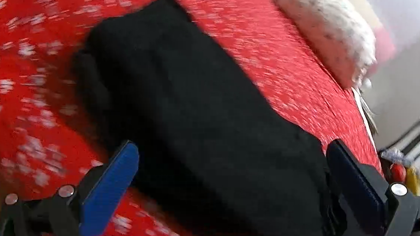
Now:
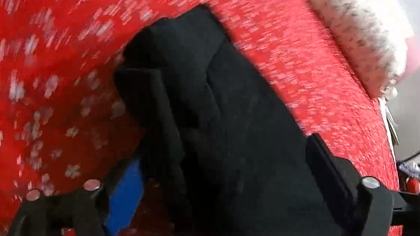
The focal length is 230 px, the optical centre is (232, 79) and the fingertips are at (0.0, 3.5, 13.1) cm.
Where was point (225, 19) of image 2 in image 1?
[191, 11]
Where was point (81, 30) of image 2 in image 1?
[76, 10]
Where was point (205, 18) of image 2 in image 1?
[169, 7]
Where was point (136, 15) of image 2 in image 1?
[118, 2]
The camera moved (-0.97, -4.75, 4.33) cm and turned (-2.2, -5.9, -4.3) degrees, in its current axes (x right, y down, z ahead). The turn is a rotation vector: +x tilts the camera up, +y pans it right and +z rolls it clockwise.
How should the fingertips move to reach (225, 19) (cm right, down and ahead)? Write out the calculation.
Match in image 1: (191, 11)
Lens distortion: too large to triangulate
Depth ≈ 35.4 cm
Right of the camera ≈ -1.2 cm
Down from the camera ≈ -9.5 cm
Offset = (right, down, depth) - fingertips = (-1.2, -9.5, 35.4) - (0.0, 3.5, 13.1) = (-1.2, -13.0, 22.3) cm
Between the fingers? no
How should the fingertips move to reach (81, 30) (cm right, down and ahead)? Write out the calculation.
Match in image 1: (76, 10)
Lens distortion: too large to triangulate
Depth ≈ 14.7 cm
Right of the camera ≈ -11.7 cm
Down from the camera ≈ -3.8 cm
Offset = (right, down, depth) - fingertips = (-11.7, -3.8, 14.7) - (0.0, 3.5, 13.1) = (-11.7, -7.3, 1.6) cm
Between the fingers? no
